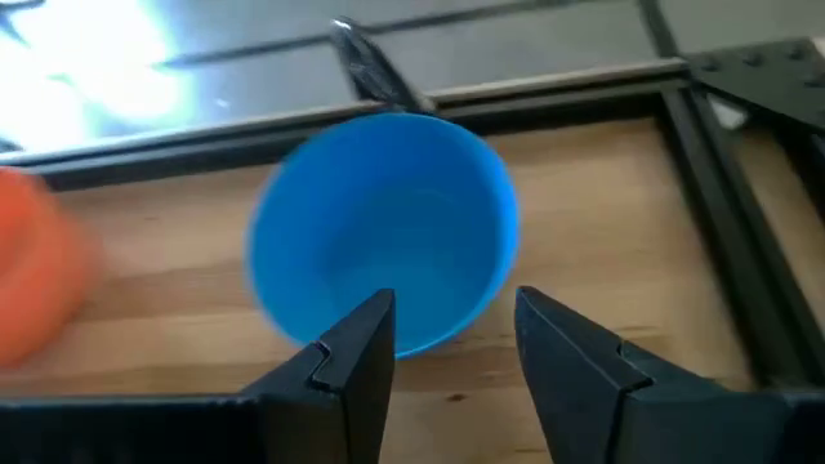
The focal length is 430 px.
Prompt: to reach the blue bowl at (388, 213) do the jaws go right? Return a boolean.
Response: False

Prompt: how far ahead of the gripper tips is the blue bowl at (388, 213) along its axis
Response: Roughly 0.108 meters.

